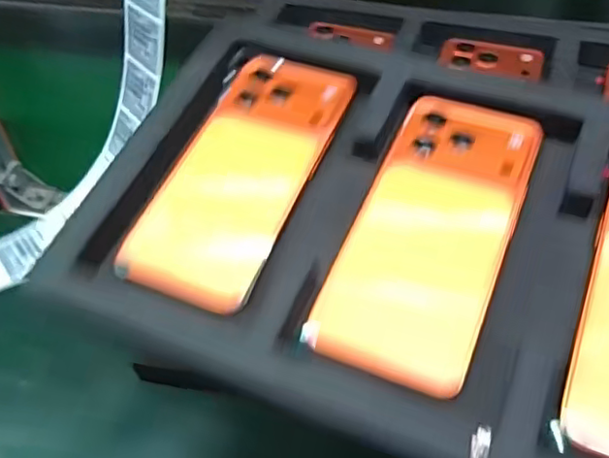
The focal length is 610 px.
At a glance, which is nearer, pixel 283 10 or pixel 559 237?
pixel 559 237

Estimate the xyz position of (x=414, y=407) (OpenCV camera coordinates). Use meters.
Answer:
(0.049, 0.080, 0.272)

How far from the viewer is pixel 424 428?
268 millimetres

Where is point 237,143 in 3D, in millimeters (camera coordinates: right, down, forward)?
(-40, -51, 361)

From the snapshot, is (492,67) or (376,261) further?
(492,67)

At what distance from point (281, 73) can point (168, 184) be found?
10.0 cm

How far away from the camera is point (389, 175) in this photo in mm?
332

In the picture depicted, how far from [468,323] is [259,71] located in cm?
20.6

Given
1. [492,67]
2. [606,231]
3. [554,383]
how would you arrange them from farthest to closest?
1. [492,67]
2. [606,231]
3. [554,383]

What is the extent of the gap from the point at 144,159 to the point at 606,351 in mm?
256

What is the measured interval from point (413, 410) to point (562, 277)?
0.098 meters

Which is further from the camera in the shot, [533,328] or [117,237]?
[117,237]

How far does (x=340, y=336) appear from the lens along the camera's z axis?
28.3cm

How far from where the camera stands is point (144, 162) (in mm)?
348

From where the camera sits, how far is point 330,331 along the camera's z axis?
284 mm

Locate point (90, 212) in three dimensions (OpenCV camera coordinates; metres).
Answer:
(-0.114, -0.009, 0.323)

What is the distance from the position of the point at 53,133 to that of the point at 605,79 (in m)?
0.630

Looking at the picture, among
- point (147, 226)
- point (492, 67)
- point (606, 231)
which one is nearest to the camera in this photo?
point (606, 231)

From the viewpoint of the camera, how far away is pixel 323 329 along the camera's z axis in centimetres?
28.4

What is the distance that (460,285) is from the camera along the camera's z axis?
293mm

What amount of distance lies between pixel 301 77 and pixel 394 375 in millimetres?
194

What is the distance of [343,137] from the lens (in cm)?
36.0

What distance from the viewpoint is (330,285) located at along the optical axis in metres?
0.300
